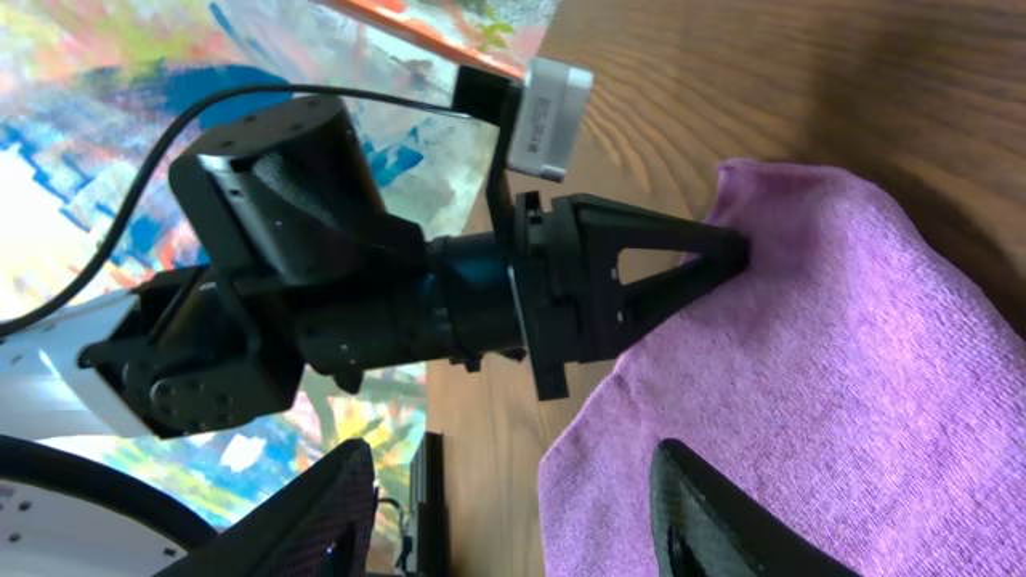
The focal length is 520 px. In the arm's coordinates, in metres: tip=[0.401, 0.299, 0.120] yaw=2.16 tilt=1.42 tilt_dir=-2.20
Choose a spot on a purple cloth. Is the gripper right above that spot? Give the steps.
Purple cloth: pixel (831, 377)
Spot straight below the gripper: (954, 564)
Error right in the picture ≈ -0.008 m
Error up in the picture ≈ 0.060 m
Picture right, in the arm's axes = (cos(yaw), sin(yaw)) = (cos(2.16), sin(2.16)) = (-0.556, 0.831)
Picture up, in the arm's axes = (-sin(yaw), cos(yaw)) = (-0.831, -0.556)
Move = error right * picture right + error up * picture up = -0.008 * (-0.556, 0.831) + 0.060 * (-0.831, -0.556) = (-0.045, -0.040) m
Target = tip + move = (0.401, 0.299) + (-0.045, -0.040) = (0.356, 0.259) m
Distance to move = sqrt((-0.045)^2 + (-0.040)^2) = 0.060 m
Lined up (within 0.02 m)? 0.060 >= 0.02, so no
